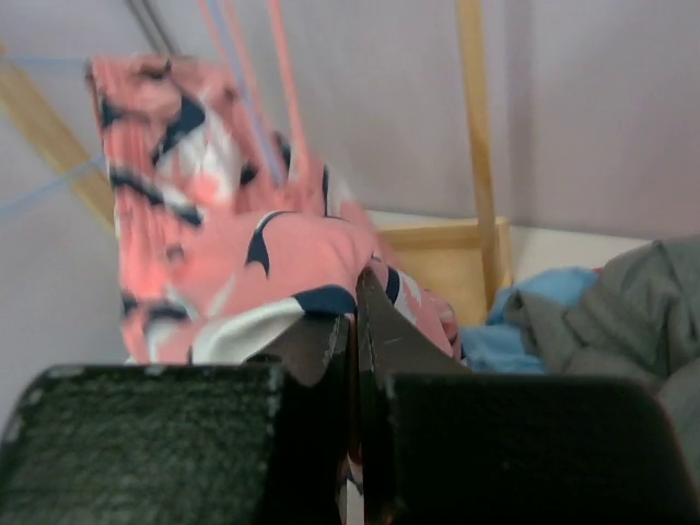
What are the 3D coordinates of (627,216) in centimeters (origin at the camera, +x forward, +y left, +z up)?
(55.7, -36.5, 3.1)

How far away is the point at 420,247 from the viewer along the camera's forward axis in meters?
0.69

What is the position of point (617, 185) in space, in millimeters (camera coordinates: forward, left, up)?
(537, -338, 69)

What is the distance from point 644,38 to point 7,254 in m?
0.82

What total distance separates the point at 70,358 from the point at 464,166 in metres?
0.68

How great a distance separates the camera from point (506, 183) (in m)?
0.60

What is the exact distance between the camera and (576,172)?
1.796ft

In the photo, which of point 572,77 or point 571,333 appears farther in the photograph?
point 572,77

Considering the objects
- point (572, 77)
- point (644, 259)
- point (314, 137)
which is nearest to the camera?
point (644, 259)

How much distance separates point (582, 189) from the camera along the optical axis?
0.56 meters

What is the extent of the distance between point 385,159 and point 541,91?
0.24 metres

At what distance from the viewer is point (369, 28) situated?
54.2 cm

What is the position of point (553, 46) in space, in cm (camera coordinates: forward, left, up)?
(46.7, -22.1, 21.2)

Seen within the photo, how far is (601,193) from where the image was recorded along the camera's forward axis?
1.810 feet

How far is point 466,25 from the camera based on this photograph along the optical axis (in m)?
0.35

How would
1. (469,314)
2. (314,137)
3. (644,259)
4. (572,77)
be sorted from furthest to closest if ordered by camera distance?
1. (314,137)
2. (469,314)
3. (572,77)
4. (644,259)

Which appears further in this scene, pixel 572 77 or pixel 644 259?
pixel 572 77

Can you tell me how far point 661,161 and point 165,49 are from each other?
0.76m

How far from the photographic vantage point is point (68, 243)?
64.2 cm

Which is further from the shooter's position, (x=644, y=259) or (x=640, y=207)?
(x=640, y=207)

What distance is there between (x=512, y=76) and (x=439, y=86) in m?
0.09

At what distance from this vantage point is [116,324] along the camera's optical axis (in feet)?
2.36

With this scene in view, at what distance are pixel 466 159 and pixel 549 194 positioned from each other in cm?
12.5
